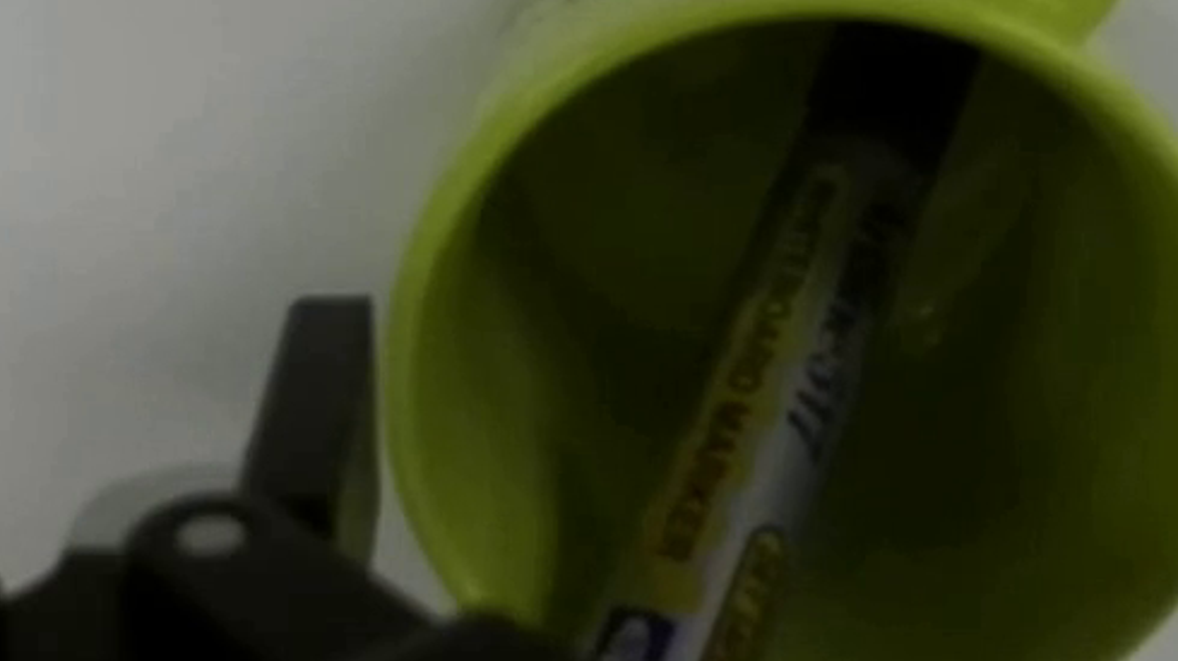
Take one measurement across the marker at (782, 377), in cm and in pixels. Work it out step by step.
Real size: about 1.6 cm
Endpoints: (722, 354), (851, 405)
Size in pixels = sqrt((851 - 722)^2 + (405 - 354)^2) = 139 px
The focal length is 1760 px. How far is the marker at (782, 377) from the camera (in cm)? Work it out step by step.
Distance from the camera = focal length * real size / size in pixels = 1760 * 1.6 / 139 = 20.3 cm
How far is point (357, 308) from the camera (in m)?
0.150
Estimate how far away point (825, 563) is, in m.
0.218
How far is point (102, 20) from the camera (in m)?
0.269
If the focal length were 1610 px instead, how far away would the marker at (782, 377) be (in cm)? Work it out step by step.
Distance from the camera = focal length * real size / size in pixels = 1610 * 1.6 / 139 = 18.5 cm
